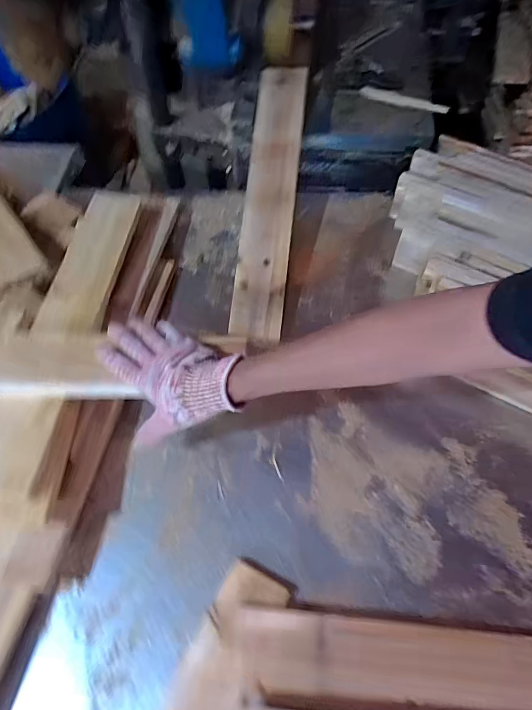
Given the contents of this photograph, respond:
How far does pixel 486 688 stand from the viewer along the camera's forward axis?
1.294ft

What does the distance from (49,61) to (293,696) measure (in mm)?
1174

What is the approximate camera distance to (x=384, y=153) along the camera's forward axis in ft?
2.483

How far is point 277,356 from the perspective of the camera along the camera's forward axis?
0.428 m

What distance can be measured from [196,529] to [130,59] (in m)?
0.853

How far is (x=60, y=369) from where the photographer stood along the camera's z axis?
19.54 inches

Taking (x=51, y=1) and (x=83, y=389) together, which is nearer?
(x=83, y=389)

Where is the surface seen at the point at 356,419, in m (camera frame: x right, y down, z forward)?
(0.121, 0.089, 0.570)

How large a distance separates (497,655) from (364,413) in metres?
0.291

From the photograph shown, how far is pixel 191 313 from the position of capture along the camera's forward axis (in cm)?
70.4

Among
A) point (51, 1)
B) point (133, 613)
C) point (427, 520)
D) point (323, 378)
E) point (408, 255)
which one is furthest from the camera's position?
point (51, 1)

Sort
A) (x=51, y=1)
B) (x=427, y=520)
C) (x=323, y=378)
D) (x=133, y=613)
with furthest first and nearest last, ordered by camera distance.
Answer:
(x=51, y=1) → (x=427, y=520) → (x=133, y=613) → (x=323, y=378)

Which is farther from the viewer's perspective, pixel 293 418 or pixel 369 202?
pixel 369 202

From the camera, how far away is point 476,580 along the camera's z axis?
1.541ft

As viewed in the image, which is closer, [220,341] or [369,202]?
[220,341]

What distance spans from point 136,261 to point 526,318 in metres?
0.545

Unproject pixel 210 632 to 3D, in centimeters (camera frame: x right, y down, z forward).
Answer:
(-6.1, 30.4, 43.3)

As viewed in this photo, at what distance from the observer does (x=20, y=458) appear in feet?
1.480

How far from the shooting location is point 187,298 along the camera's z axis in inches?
27.76

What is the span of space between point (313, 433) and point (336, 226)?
39.9 centimetres

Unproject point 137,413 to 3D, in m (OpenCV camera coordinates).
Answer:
(-0.173, 0.079, 0.547)

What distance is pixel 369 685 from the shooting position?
39.0cm

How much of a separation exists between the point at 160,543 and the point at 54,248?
527 mm
